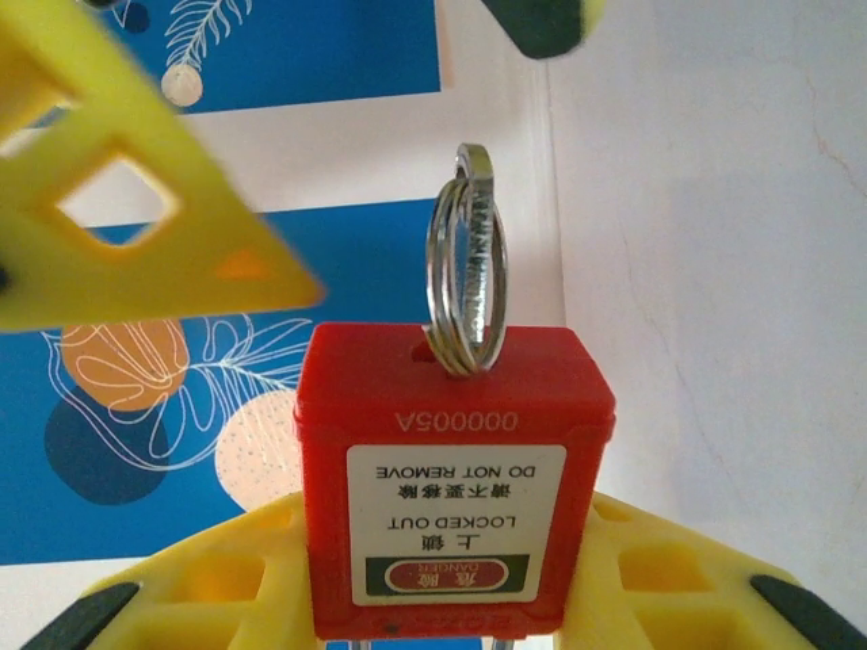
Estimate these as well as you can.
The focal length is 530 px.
The distance from the camera to the white warning label @ (x=450, y=522) is 6.9 cm.
The breadth of the white warning label @ (x=450, y=522) is about 2.6 cm.
